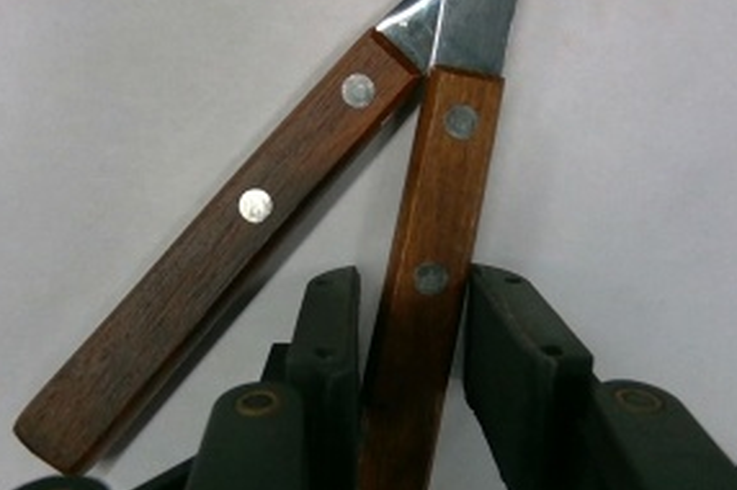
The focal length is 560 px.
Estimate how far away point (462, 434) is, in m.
0.111
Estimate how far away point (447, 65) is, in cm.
8.9
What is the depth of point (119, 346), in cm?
10.2
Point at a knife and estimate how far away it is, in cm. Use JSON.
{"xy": [117, 372], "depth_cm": 10.2}
